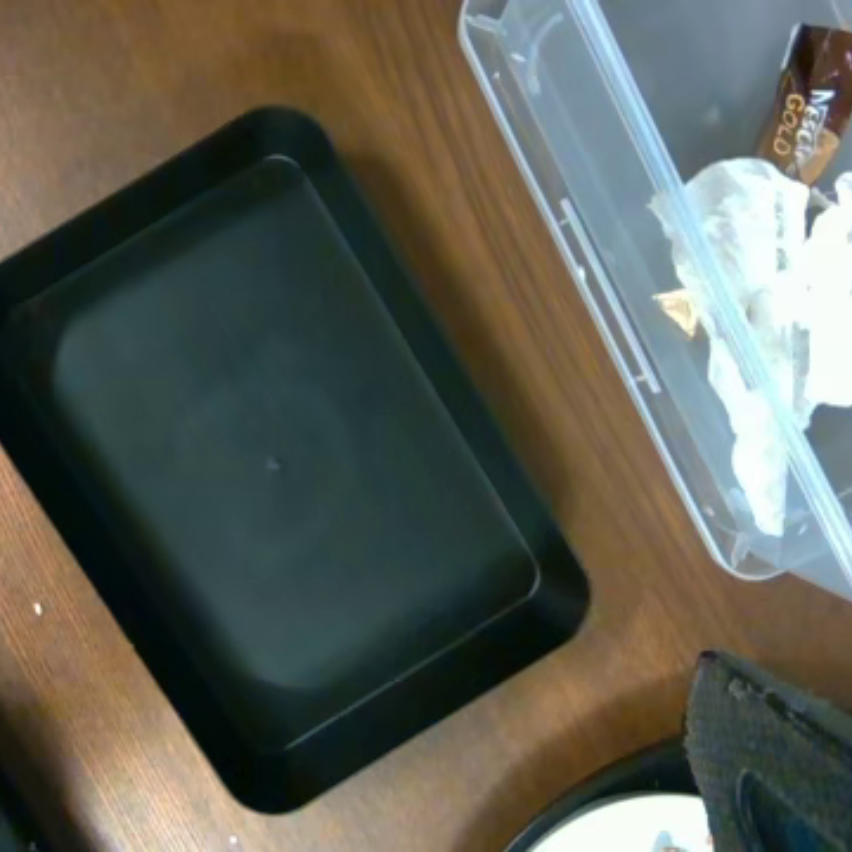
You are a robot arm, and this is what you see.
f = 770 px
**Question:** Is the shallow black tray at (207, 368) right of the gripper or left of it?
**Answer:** left

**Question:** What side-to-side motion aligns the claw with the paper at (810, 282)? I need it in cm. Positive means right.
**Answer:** 21.7

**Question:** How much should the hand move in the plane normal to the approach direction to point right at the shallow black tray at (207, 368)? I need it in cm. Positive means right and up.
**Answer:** -5.5, -6.3

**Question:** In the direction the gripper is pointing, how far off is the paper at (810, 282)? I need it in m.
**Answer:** 0.263

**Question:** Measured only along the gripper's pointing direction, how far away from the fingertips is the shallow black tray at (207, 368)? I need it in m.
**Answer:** 0.269

